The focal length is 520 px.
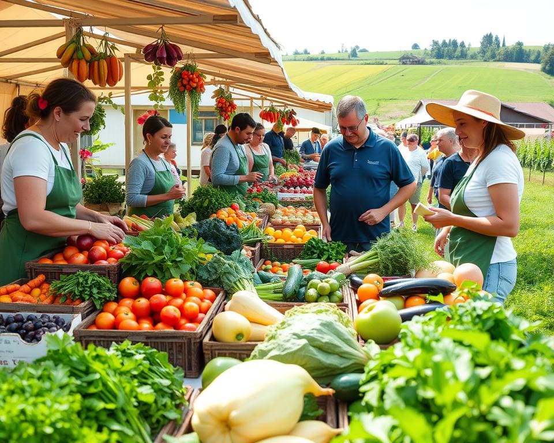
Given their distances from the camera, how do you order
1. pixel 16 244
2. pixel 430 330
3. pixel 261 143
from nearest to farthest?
pixel 430 330
pixel 16 244
pixel 261 143

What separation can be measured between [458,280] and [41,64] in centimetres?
1321

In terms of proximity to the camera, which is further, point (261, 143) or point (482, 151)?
point (261, 143)

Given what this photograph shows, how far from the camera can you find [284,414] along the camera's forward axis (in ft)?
5.29

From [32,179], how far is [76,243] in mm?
574

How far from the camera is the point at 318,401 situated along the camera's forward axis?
1897 millimetres

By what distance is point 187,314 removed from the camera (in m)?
2.76

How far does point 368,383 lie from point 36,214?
2.14 m

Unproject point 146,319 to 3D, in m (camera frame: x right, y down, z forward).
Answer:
(-0.70, 0.53, 2.77)

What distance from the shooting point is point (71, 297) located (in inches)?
111

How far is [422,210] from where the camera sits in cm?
333

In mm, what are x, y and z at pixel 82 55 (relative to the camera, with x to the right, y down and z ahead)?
(-1915, -1636, 5109)

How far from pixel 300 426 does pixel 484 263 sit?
216 centimetres

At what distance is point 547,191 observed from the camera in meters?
22.5

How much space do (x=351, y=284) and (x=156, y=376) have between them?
1.85 metres

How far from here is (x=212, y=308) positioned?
2838 mm

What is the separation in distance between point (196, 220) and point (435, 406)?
180 inches

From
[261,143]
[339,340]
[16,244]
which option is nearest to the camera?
[339,340]

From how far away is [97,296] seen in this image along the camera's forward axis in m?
2.82

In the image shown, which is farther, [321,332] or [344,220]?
[344,220]

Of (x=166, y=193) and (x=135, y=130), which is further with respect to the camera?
(x=135, y=130)

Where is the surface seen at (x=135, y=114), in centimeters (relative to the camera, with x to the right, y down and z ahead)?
(-679, -513, 2484)

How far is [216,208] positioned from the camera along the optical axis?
224 inches
